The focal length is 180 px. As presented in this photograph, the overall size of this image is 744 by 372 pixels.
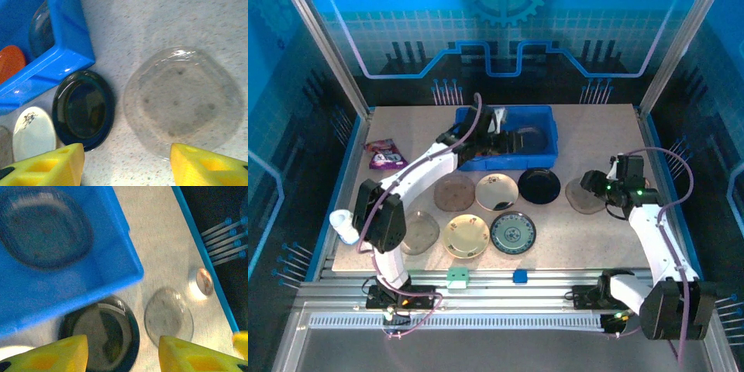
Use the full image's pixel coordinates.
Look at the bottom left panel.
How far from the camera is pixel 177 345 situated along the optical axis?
3.04 inches

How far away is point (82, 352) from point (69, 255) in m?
0.241

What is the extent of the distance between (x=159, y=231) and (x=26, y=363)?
0.479m

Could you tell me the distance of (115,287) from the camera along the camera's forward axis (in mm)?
237

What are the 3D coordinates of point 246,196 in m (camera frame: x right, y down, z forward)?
(0.349, -0.233, 0.510)

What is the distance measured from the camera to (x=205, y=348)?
0.246 feet

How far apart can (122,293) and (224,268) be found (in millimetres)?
420

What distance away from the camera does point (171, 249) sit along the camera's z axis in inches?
19.67

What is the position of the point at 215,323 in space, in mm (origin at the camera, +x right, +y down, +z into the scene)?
(272, 130, 531)

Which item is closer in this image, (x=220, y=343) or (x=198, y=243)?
(x=220, y=343)

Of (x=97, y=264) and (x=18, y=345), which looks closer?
(x=18, y=345)

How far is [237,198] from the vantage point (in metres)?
0.527

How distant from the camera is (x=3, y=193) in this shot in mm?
254

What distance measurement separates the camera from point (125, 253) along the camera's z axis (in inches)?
10.98

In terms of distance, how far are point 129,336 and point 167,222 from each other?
354mm

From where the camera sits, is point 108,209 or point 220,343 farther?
point 220,343

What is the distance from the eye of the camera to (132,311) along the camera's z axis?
0.366 metres

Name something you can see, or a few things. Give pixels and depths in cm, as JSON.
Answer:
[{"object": "smoky grey translucent dish", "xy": [40, 226], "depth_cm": 28.6}]
